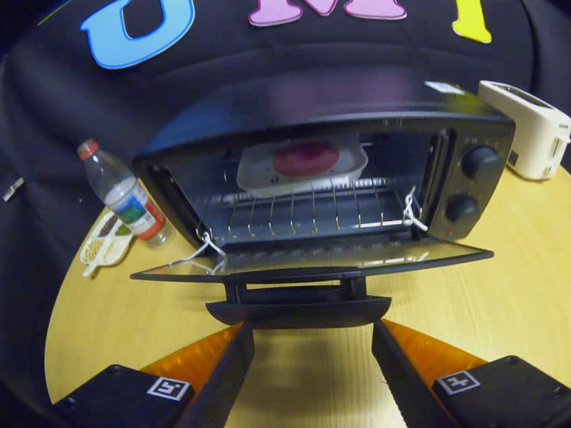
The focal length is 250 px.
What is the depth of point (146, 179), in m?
0.146
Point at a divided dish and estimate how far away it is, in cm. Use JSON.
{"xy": [105, 245], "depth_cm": 29.4}
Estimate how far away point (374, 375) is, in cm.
16.7
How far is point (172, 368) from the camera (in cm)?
7.6
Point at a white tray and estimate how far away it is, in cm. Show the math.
Location: (352, 165)
Endpoints: (236, 173), (367, 158)
Size in the image = √((367 − 236)² + (173 − 158)²) = 132 px
Real size ≈ 18.2 cm
Depth = focal length × real size ÷ size in the image = 250 × 18.2 ÷ 132 = 34.5 cm
